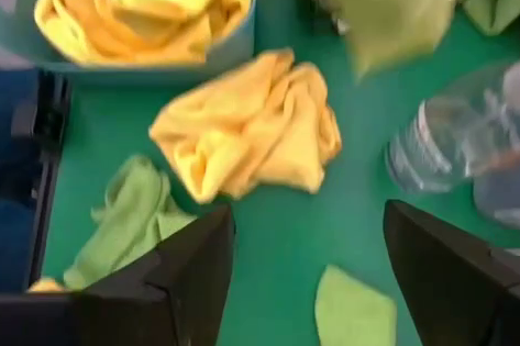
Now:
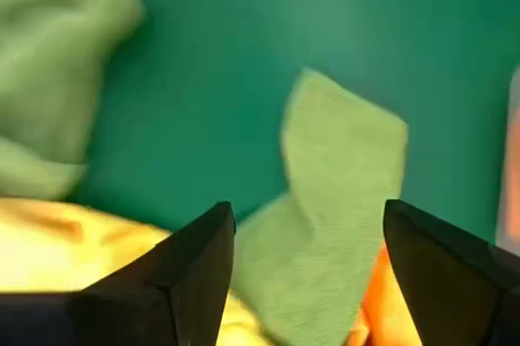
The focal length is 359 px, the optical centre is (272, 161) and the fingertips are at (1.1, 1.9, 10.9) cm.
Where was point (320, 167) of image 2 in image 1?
[339, 330]
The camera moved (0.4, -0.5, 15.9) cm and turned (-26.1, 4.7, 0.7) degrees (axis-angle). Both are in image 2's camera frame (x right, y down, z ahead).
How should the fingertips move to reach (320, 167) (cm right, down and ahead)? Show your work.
Match in image 1: (339, 330)
Lens distortion: small, but the shift is too small to rely on once the turn is undone
Estimated depth ≈ 23.2 cm
Right of the camera = (x - centre x) · depth / focal length = (320 - 272) · 23.2 / 359 = 3.1 cm
Down from the camera = (y - centre y) · depth / focal length = (167 - 161) · 23.2 / 359 = 0.4 cm
From the fingertips = (right, down, depth) - fingertips = (3.1, 0.4, 23.2) - (1.1, 1.9, 10.9) = (2.0, -1.5, 12.3) cm
Is that point where the fingertips would close? no
